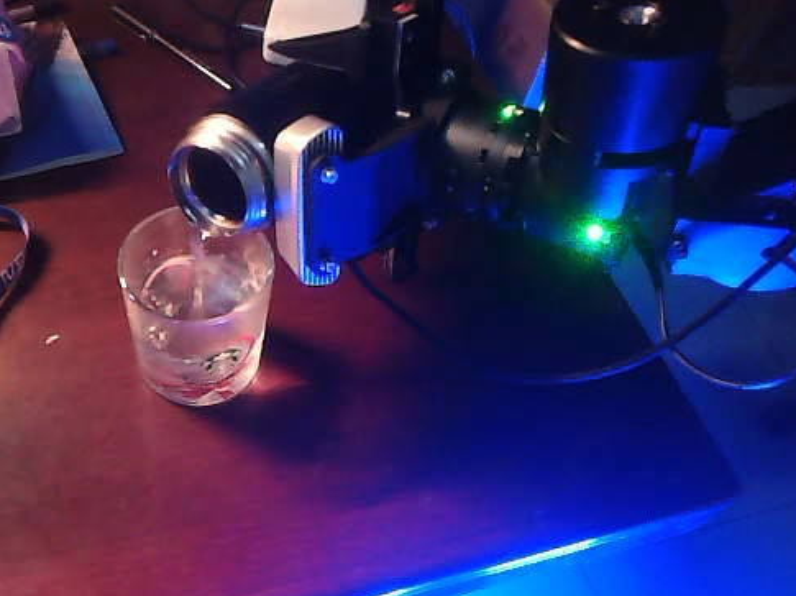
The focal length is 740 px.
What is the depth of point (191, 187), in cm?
33.9
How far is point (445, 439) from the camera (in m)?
0.44
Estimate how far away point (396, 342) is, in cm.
47.2
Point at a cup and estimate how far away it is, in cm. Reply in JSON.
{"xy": [194, 289], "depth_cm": 42.6}
